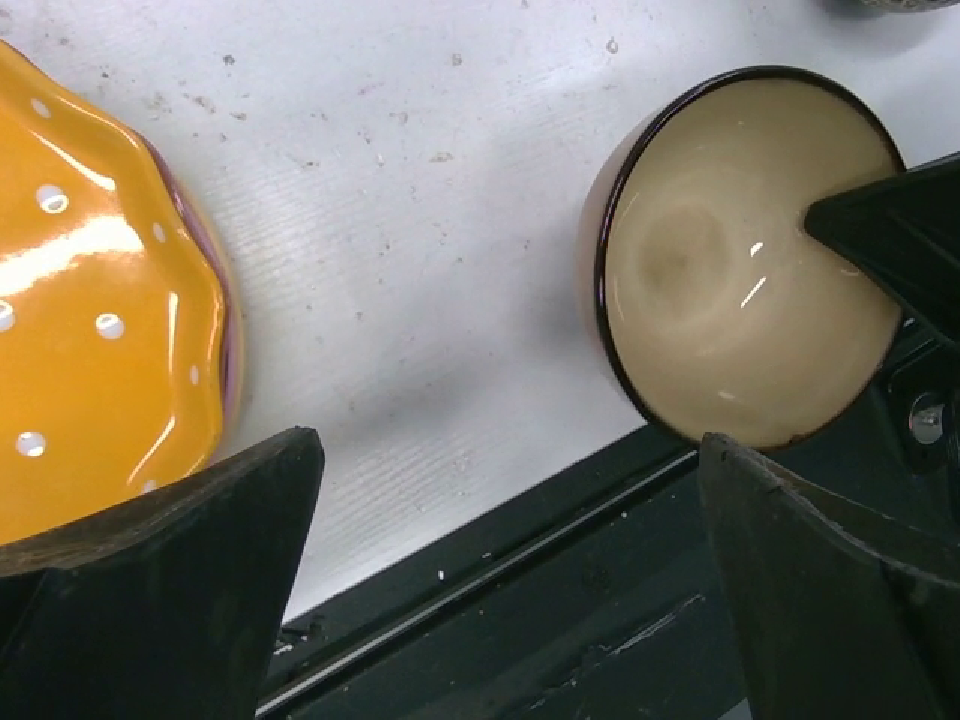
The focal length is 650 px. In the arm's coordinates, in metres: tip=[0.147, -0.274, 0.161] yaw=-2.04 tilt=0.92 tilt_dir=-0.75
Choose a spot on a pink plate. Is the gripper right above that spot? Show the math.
Pink plate: pixel (231, 353)
Spot straight below the gripper: (406, 398)
Offset right in the picture: about -0.069 m
Offset up in the picture: about 0.019 m
Picture right, in the arm's axes = (cos(yaw), sin(yaw)) = (cos(-2.04), sin(-2.04)) = (-0.452, -0.892)
Picture up, in the arm's axes = (-sin(yaw), cos(yaw)) = (0.892, -0.452)
Move = offset right * picture right + offset up * picture up = -0.069 * (-0.452, -0.892) + 0.019 * (0.892, -0.452) = (0.048, 0.053) m
Target = tip + move = (0.147, -0.274) + (0.048, 0.053) = (0.195, -0.221) m
Length of the move = sqrt(0.048^2 + 0.053^2) = 0.072 m
Lined up (within 0.02 m)? 0.072 >= 0.02, so no
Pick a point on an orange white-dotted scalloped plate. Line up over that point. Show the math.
Orange white-dotted scalloped plate: pixel (33, 285)
Spot straight below the gripper: (406, 398)
Offset right in the picture: about -0.126 m
Offset up in the picture: about 0.040 m
Picture right, in the arm's axes = (cos(yaw), sin(yaw)) = (cos(-2.04), sin(-2.04)) = (-0.452, -0.892)
Picture up, in the arm's axes = (-sin(yaw), cos(yaw)) = (0.892, -0.452)
Move = offset right * picture right + offset up * picture up = -0.126 * (-0.452, -0.892) + 0.040 * (0.892, -0.452) = (0.093, 0.094) m
Target = tip + move = (0.147, -0.274) + (0.093, 0.094) = (0.240, -0.180) m
Length of the move = sqrt(0.093^2 + 0.094^2) = 0.132 m
Lined up to begin with (within 0.02 m)? 0.132 >= 0.02, so no
